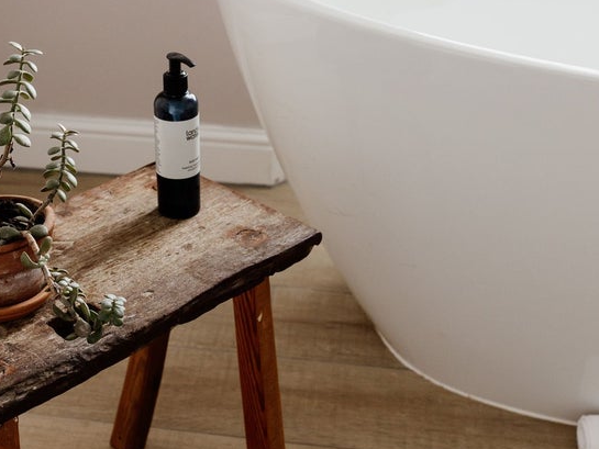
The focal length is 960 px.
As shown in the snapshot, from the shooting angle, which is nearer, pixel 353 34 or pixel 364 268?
pixel 353 34

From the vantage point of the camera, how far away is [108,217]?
1.13 metres

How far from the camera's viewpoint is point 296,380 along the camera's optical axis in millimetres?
1609

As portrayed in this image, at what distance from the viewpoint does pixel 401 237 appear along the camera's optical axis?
140cm

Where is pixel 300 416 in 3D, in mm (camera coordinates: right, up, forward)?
(1, -301, 1532)

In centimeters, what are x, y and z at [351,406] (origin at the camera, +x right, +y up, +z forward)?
(8, -29, 156)

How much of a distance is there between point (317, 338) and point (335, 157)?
17.6 inches

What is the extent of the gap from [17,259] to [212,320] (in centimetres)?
87

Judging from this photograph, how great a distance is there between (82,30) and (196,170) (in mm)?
1084

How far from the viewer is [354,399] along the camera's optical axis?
5.17ft

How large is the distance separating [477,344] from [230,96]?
0.88 meters

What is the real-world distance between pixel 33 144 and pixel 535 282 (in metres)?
1.27

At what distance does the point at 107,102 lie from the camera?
2152 mm

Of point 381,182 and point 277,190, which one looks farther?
point 277,190

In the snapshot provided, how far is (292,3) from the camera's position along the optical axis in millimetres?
1277

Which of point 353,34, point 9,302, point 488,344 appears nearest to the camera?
point 9,302

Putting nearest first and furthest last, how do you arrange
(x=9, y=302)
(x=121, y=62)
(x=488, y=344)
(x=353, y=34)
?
(x=9, y=302), (x=353, y=34), (x=488, y=344), (x=121, y=62)

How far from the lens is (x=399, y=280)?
148 cm

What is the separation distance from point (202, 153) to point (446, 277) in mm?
902

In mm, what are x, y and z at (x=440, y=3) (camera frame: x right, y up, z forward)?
(284, 448, 1966)

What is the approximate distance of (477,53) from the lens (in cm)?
117

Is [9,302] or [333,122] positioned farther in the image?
[333,122]

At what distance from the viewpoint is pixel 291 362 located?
5.41 feet
